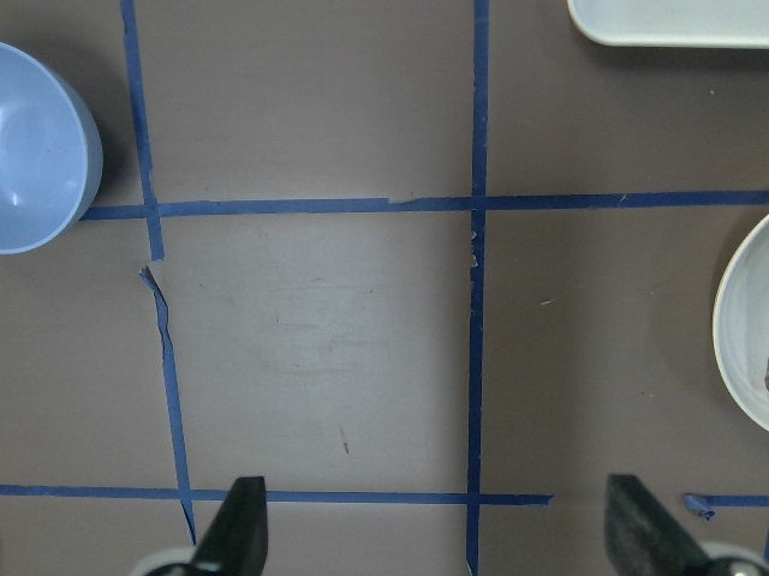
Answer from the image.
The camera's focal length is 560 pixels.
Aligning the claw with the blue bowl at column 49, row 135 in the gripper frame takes 25.5 centimetres to the left and 14.1 centimetres up.
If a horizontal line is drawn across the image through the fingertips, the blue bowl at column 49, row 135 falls above it.
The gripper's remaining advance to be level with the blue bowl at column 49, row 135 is 25.1 centimetres.
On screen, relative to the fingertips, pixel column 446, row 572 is lower.
